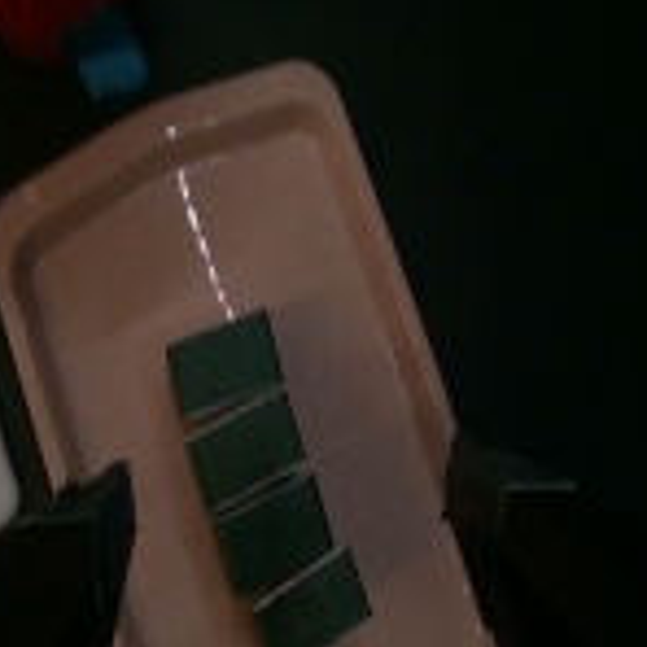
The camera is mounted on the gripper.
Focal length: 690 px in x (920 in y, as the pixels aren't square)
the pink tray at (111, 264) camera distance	10.8 inches
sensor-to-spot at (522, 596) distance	4.8 inches
